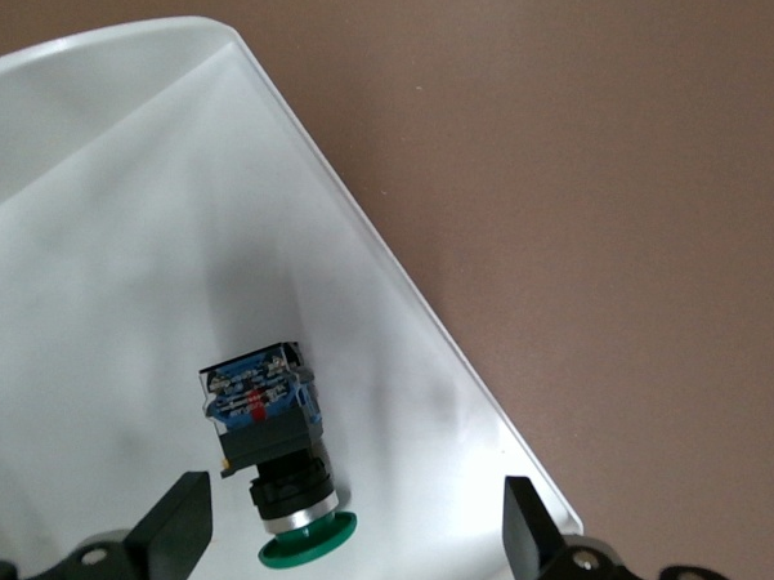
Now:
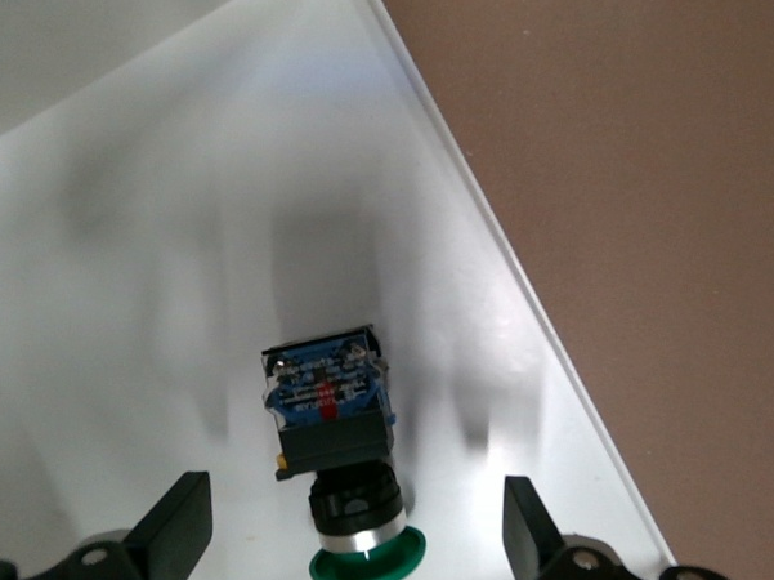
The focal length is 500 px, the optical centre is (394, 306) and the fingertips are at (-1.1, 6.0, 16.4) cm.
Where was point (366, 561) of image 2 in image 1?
[305, 537]
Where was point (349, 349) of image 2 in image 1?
[270, 361]
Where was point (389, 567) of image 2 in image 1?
[324, 538]
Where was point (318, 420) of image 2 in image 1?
[250, 422]
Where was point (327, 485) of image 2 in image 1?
[264, 476]
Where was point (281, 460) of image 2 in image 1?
[224, 461]
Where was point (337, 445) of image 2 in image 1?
[267, 440]
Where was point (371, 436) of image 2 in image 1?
[295, 429]
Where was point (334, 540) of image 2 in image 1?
[274, 522]
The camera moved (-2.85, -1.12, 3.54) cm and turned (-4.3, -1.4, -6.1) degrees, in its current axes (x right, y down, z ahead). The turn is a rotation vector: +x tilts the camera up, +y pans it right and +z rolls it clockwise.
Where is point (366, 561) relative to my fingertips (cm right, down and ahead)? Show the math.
In image 1: (305, 537)
Lens distortion: small
With the camera's turn undone = (305, 537) rotated by (4.3, 1.4, 6.1) degrees = (299, 482)
Shift in y = 482 - 561 = -79 px
Pixels from centre = 482 - 306 = 176 px
Depth = (focal length * move down - pixels from centre * move ahead) / shift = (500 * (-1.12) - 176 * 3.54) / (-79) = (-560 - 623.04) / (-79) = -1183.04 / (-79) = 15.0 cm
Right of the camera = (x - centre x) * depth / focal length = (366 - 394) * 15.0 / 500 = -0.8 cm
Down from the camera = (y - centre y) * depth / focal length = (561 - 306) * 15.0 / 500 = 7.7 cm
Offset = (right, down, depth) - fingertips = (-0.8, 7.7, 15.0) - (-1.1, 6.0, 16.4) = (0.3, 1.7, -1.4) cm
Between the fingers? maybe
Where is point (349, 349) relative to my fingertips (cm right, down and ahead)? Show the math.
In image 1: (270, 361)
Lens distortion: small
With the camera's turn undone = (270, 361) rotated by (4.3, 1.4, 6.1) degrees = (280, 310)
Shift in x = 280 - 349 = -69 px
Pixels from centre = 280 - 394 = -114 px
Depth = (focal length * move right - pixels from centre * move ahead) / shift = (500 * (-2.85) - (-114) * 3.54) / (-69) = (-1425 - (-403.56)) / (-69) = -1021.44 / (-69) = 14.8 cm
Right of the camera = (x - centre x) * depth / focal length = (349 - 394) * 14.8 / 500 = -1.3 cm
Down from the camera = (y - centre y) * depth / focal length = (349 - 306) * 14.8 / 500 = 1.3 cm
Offset = (right, down, depth) - fingertips = (-1.3, 1.3, 14.8) - (-1.1, 6.0, 16.4) = (-0.2, -4.7, -1.6) cm
Between the fingers? no
